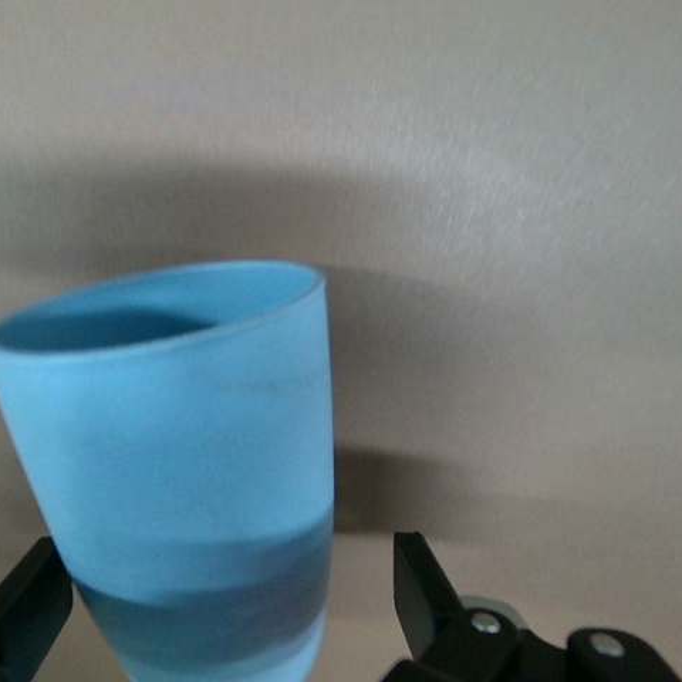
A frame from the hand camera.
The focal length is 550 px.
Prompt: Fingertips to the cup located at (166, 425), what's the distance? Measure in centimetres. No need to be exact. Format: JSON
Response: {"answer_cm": 8}

